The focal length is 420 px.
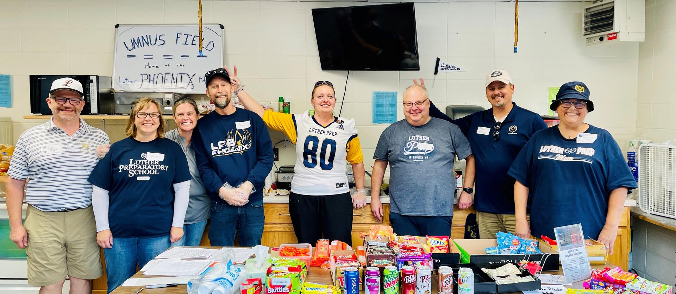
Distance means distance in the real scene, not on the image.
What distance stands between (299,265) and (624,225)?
275 centimetres

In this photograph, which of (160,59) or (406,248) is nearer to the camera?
(406,248)

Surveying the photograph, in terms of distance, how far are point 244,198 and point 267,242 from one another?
0.78m

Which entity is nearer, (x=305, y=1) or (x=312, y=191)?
(x=312, y=191)

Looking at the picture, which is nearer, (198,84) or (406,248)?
(406,248)

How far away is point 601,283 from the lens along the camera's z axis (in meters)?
1.61

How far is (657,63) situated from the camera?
136 inches

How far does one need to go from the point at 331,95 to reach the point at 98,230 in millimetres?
1604

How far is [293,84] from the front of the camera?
3.77 metres

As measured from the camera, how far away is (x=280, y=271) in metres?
1.54

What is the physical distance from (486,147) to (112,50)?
3.31m

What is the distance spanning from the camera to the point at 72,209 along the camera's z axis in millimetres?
2434

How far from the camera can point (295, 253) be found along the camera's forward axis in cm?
192

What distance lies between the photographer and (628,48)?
370 centimetres

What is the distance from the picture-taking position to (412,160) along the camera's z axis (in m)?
2.74

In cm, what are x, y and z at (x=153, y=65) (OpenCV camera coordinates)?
(-163, -72, 367)

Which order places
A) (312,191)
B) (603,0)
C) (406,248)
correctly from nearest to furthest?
(406,248)
(312,191)
(603,0)

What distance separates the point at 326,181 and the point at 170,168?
3.23 ft

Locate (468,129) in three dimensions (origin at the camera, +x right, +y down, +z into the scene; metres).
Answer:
(0.95, -0.13, 3.00)

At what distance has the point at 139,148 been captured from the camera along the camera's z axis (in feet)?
7.68

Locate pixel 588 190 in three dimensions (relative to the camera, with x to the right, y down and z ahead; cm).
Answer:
(137, 24, 226)

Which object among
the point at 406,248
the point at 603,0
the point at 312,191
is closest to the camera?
the point at 406,248

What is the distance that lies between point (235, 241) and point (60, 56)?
2382 mm
